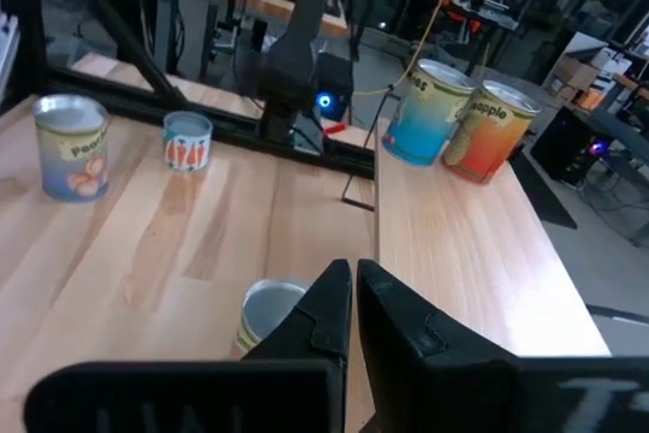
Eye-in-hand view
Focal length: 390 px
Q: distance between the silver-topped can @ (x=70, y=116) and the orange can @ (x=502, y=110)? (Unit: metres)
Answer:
0.452 m
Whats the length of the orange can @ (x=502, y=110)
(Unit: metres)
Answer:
0.111 m
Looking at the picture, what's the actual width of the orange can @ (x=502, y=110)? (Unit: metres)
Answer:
0.066 m
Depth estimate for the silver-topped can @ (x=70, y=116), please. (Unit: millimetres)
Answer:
405 mm
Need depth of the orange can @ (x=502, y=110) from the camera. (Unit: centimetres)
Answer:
40.7 cm
